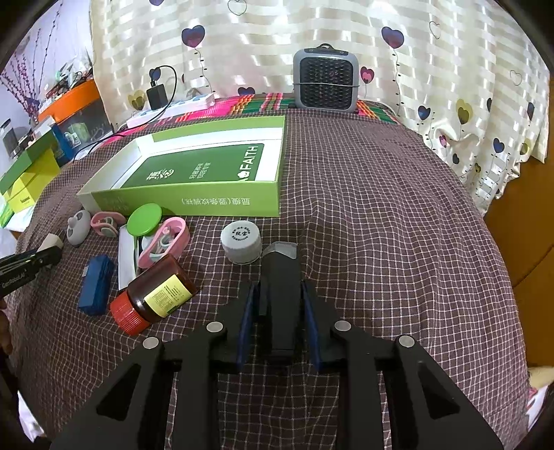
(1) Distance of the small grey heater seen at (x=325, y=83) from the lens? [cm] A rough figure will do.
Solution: about 29 centimeters
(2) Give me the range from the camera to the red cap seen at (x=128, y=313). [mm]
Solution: about 95 millimeters
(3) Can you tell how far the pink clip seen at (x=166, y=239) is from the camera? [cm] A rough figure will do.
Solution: about 15 centimeters
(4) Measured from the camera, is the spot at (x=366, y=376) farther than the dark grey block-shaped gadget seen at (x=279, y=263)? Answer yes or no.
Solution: no
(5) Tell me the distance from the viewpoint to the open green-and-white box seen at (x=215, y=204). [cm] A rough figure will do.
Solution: about 16 centimeters
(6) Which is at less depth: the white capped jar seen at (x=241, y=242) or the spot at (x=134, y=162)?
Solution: the white capped jar seen at (x=241, y=242)
